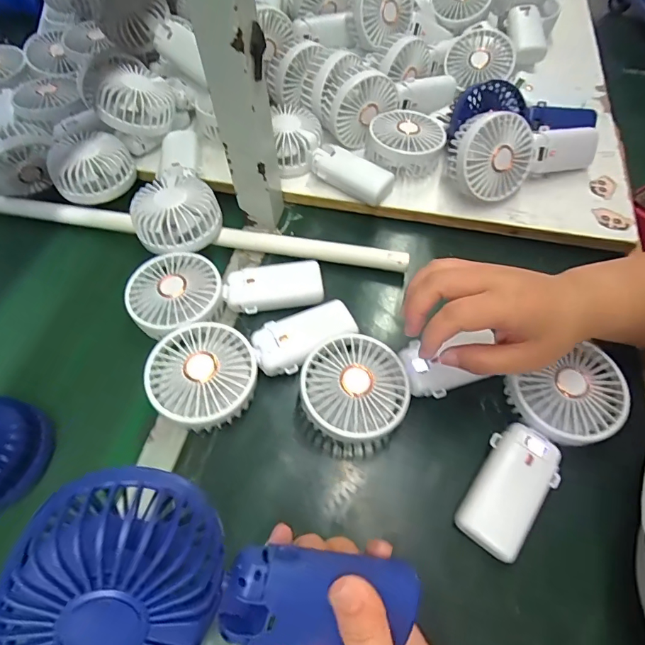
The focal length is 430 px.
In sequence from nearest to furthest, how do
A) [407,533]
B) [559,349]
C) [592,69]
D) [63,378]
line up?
[559,349], [407,533], [63,378], [592,69]

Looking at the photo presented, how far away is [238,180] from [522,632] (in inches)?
17.23

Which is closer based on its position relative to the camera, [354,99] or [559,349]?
[559,349]

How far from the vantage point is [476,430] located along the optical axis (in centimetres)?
36.4

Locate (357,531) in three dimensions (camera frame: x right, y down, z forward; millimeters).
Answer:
(27, 160, 339)

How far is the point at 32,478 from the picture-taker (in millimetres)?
357

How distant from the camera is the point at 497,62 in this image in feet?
1.73

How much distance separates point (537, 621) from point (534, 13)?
0.71m

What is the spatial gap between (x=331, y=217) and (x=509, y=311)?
10.89 inches

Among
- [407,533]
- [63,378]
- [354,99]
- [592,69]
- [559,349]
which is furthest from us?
[592,69]

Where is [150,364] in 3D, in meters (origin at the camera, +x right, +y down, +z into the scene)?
(-0.140, 0.034, 0.352)

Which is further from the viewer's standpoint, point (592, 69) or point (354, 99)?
point (592, 69)

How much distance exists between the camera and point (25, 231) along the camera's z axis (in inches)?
19.31

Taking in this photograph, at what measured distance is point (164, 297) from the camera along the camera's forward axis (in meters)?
0.40

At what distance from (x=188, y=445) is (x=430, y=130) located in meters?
0.41

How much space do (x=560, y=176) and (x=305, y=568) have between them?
486 millimetres

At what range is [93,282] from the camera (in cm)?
51.7

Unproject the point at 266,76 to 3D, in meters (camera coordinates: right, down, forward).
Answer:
(-0.069, -0.303, 0.508)

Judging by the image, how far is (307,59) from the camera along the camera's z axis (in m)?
0.48

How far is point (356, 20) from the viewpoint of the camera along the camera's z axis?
19.72 inches

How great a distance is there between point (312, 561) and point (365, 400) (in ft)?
0.47

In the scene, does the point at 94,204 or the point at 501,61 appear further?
the point at 501,61

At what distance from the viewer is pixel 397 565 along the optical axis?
233 mm
